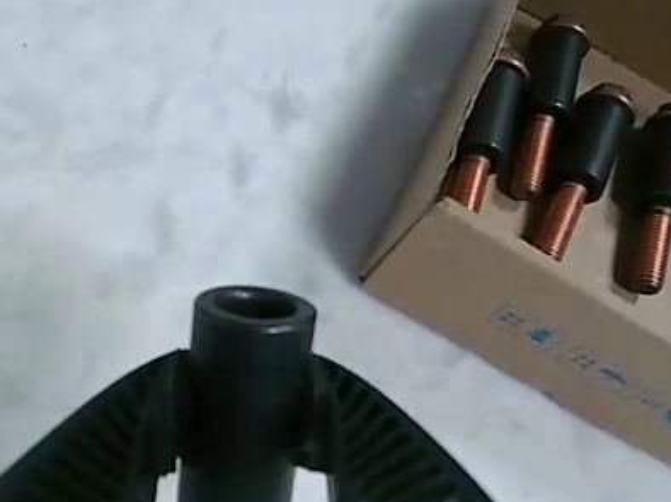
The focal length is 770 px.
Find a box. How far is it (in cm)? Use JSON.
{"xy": [528, 296], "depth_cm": 19.0}
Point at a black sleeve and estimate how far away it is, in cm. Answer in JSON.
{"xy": [249, 405], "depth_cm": 12.2}
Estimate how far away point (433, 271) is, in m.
0.20
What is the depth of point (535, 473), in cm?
21.6
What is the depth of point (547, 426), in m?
0.22
